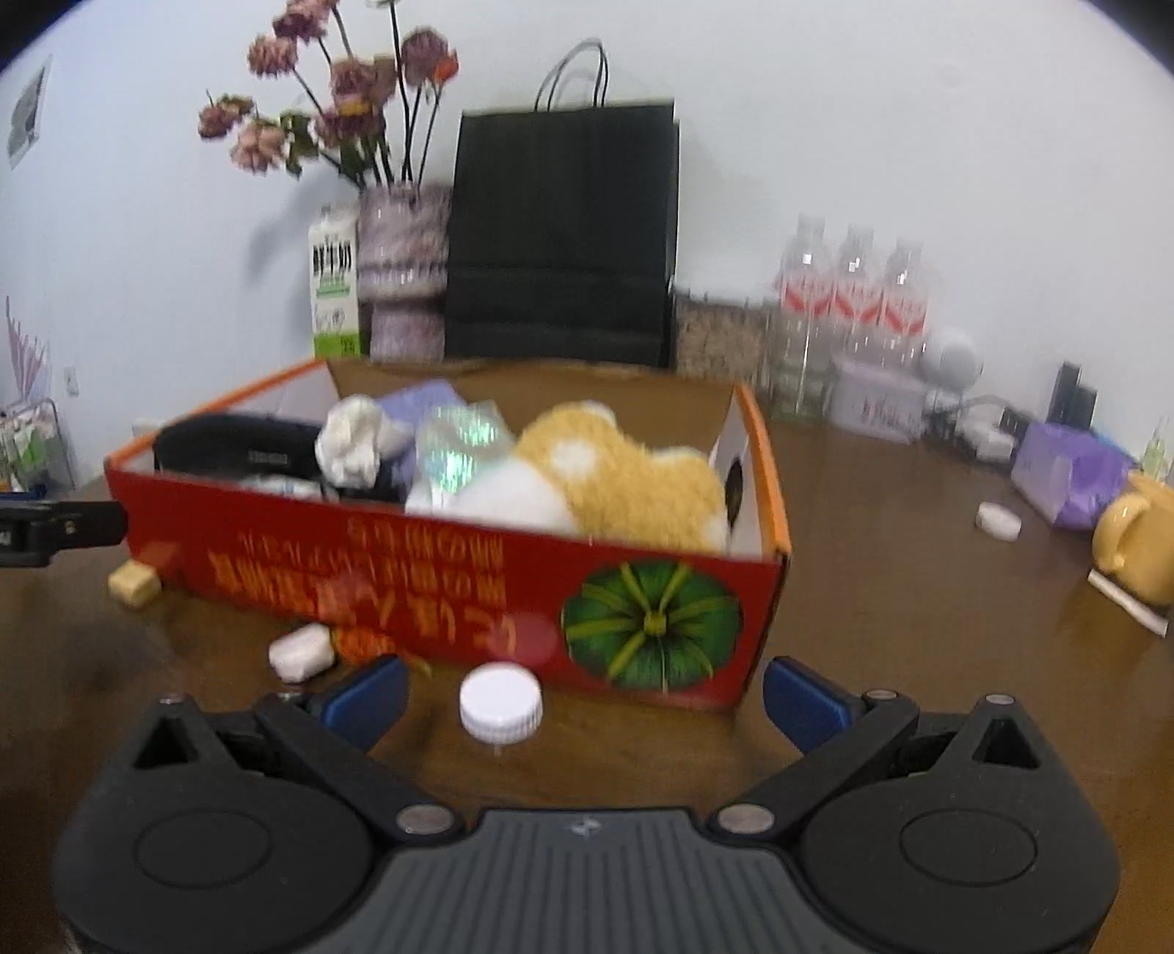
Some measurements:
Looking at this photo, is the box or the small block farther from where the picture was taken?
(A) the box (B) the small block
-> (B) the small block
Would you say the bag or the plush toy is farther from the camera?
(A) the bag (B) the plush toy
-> (A) the bag
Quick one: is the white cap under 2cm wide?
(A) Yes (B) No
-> (B) No
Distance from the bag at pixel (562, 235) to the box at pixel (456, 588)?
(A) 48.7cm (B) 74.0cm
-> (A) 48.7cm
